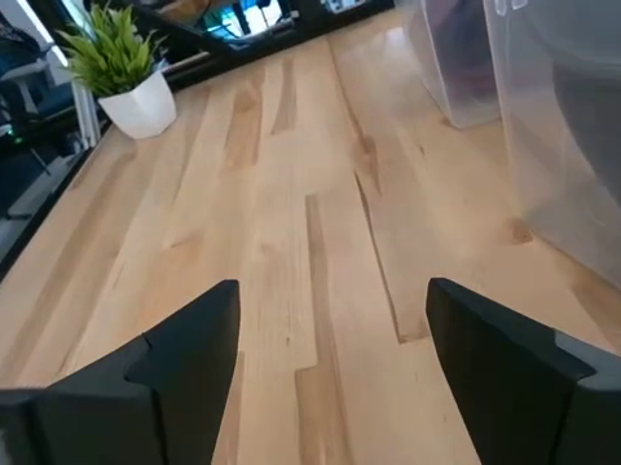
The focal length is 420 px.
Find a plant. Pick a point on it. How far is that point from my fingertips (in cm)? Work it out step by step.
Where the fingertips would meet: at (345, 305), depth ~ 10.9 cm
Plant: at (108, 51), depth ~ 49.7 cm
Forward = object depth - fingertip depth = 49.7 - 10.9 = 38.8 cm
Right of the fingertips ~ -24.4 cm
Down from the fingertips ~ -23.6 cm
Distance = sqrt(forward**2 + right**2 + down**2) = sqrt(38.8**2 + (-24.4)**2 + (-23.6)**2) = 51.6 cm
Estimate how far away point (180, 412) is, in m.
0.07
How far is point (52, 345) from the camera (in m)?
0.31
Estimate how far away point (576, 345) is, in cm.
6.9
